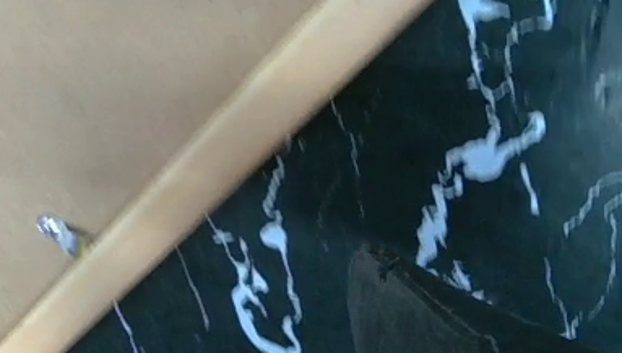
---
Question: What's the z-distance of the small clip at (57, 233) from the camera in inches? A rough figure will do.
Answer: 8 in

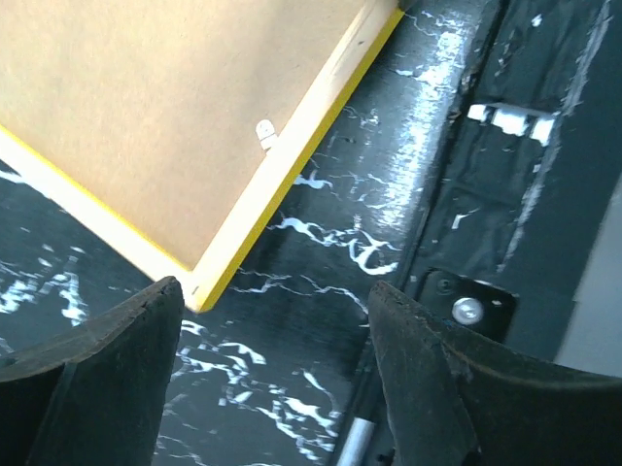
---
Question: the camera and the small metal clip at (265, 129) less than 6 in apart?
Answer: no

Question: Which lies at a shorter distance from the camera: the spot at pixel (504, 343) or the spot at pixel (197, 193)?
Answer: the spot at pixel (197, 193)

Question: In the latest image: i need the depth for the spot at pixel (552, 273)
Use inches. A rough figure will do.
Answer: 12 in

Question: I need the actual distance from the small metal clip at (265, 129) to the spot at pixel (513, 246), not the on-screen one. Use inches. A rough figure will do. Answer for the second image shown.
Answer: 8 in

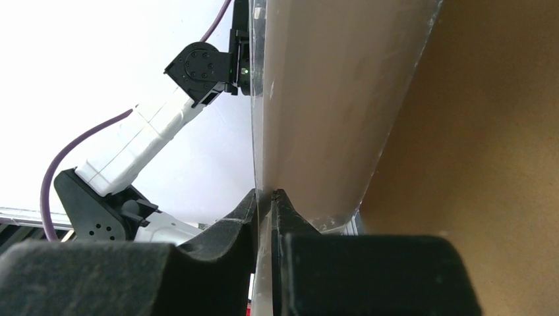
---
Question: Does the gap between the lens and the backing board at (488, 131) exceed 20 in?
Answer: no

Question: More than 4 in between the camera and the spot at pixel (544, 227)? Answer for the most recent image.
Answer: yes

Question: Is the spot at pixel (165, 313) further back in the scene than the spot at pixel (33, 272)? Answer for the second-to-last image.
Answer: no

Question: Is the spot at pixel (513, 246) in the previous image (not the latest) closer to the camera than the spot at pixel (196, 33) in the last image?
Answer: yes

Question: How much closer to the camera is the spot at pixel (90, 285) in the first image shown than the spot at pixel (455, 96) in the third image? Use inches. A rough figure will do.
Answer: 2 in

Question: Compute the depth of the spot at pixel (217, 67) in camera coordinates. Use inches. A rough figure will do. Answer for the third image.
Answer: 14 in

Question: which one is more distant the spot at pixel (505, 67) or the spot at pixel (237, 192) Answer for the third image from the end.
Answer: the spot at pixel (237, 192)

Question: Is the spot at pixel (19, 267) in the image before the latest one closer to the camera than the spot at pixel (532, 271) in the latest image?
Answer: no

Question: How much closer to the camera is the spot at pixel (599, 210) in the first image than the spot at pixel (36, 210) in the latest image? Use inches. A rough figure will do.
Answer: 25 in

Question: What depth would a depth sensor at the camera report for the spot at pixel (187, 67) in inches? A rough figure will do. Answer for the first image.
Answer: 7 in

